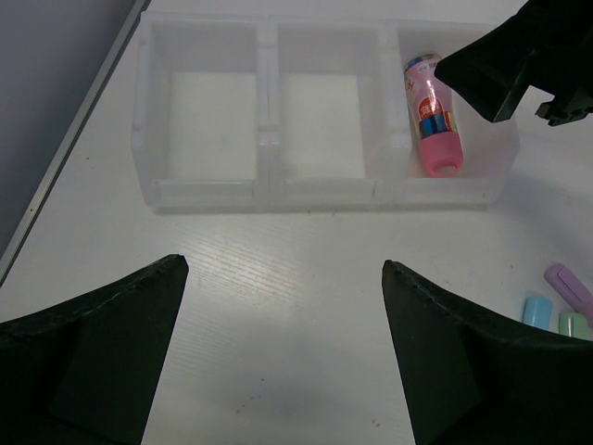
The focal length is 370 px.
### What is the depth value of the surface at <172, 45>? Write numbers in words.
Thirty-seven centimetres

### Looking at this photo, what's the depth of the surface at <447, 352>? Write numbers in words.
Nine centimetres

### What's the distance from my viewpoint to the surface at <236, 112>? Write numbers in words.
Forty-one centimetres

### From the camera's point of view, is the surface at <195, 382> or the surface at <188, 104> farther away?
The surface at <188, 104>

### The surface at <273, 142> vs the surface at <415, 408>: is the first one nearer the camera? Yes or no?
No

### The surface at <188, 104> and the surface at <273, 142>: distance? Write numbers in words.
Fifteen centimetres

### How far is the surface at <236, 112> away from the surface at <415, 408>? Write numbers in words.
Thirty-seven centimetres

